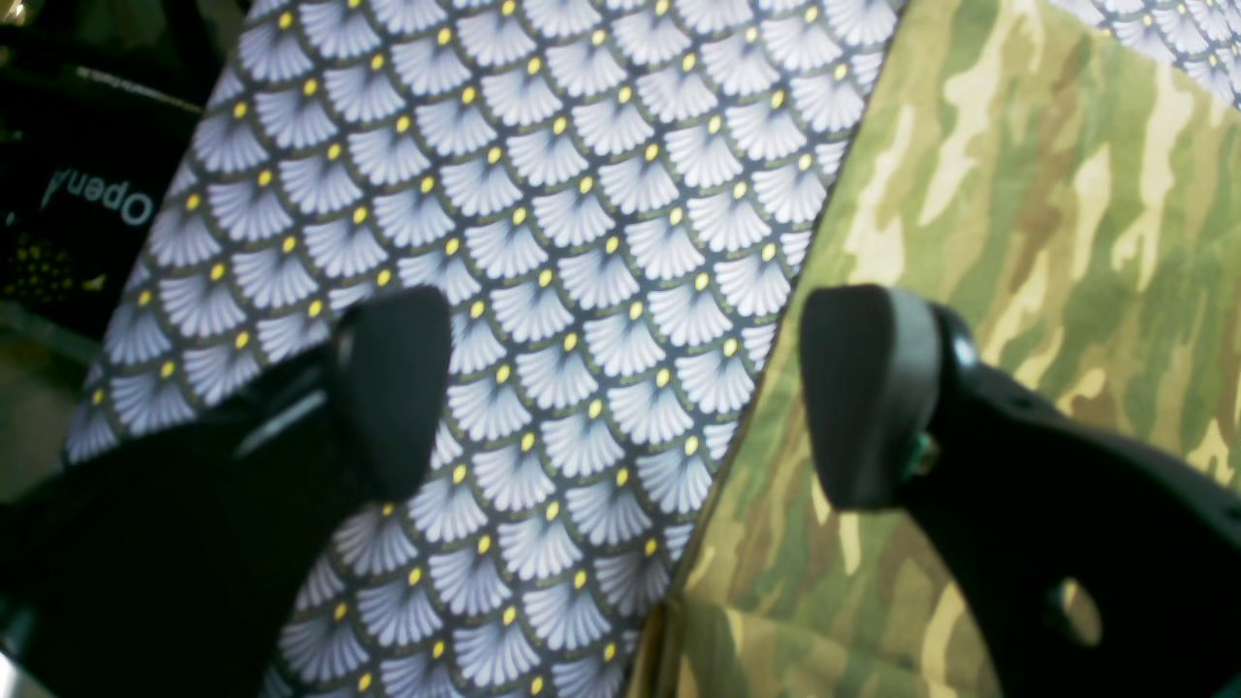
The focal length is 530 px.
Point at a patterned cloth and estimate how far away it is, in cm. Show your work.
Position in the image: (545, 241)
Edges: (172, 184), (746, 413)
Size in the image = sqrt((746 - 172)**2 + (413 - 184)**2) = 618 px
Real size ~ 24.6 cm
Distance from the camera = focal length * real size / size in the image = 530 * 24.6 / 618 = 21.1 cm
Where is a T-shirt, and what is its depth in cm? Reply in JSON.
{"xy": [1048, 241], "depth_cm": 19.7}
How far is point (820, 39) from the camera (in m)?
0.211
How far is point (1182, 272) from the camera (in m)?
0.193
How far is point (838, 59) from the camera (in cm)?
21.0
